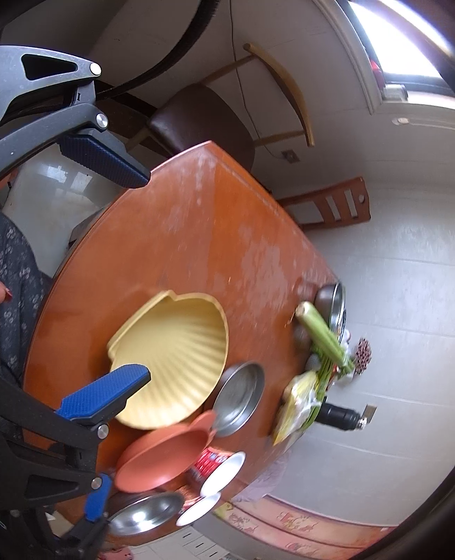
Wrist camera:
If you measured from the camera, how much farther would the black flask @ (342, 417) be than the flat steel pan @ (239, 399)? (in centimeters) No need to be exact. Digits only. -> 28
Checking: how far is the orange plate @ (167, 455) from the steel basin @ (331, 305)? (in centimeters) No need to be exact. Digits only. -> 51
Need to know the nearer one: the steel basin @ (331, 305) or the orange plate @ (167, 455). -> orange plate
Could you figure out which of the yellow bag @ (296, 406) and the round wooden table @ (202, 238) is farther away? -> yellow bag
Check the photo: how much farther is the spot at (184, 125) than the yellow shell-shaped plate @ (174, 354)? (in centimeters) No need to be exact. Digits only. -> 33
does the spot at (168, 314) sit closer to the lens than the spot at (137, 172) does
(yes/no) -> no
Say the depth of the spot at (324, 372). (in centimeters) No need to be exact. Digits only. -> 56
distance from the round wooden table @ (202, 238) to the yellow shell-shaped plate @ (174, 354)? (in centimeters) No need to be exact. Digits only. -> 13
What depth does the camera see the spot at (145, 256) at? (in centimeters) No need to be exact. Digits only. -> 19
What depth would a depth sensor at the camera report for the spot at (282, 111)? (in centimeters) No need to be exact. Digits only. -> 68
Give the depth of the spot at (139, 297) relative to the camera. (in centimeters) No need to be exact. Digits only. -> 19
